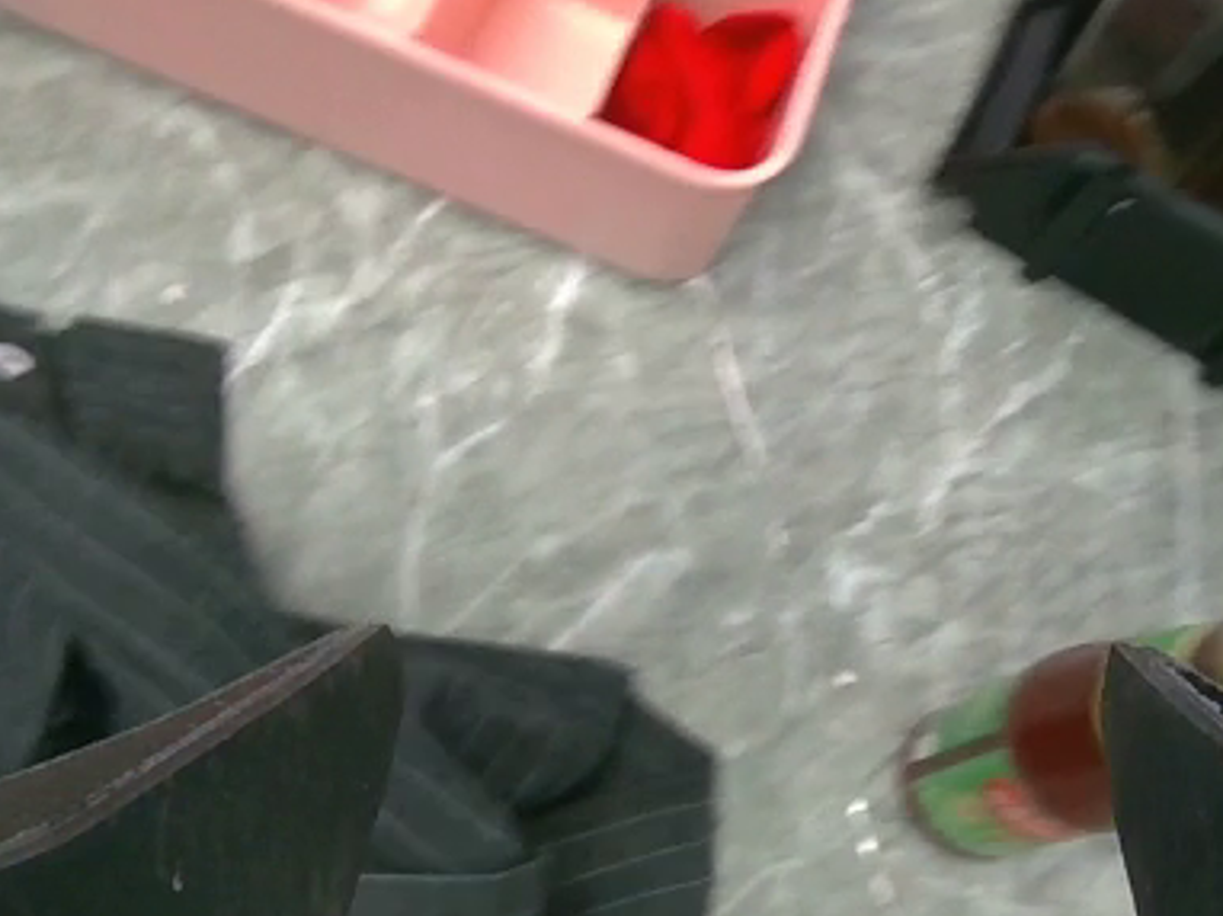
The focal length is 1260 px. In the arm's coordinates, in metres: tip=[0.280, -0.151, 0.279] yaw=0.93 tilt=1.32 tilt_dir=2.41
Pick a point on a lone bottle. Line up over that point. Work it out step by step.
Lone bottle: pixel (1061, 741)
Spot straight below the gripper: (536, 875)
Gap right in the image: about 0.130 m
Gap up in the image: about 0.038 m
Image right, in the arm's axes = (cos(yaw), sin(yaw)) = (cos(0.93), sin(0.93)) = (0.598, 0.802)
Image up, in the arm's axes = (-sin(yaw), cos(yaw)) = (-0.802, 0.598)
Move = gap right * image right + gap up * image up = 0.130 * (0.598, 0.802) + 0.038 * (-0.802, 0.598) = (0.047, 0.127) m
New position = tip + move = (0.280, -0.151) + (0.047, 0.127) = (0.327, -0.024) m
Distance to move = sqrt(0.047^2 + 0.127^2) = 0.135 m
Lined up before moving (within 0.02 m)? 0.135 >= 0.02, so no
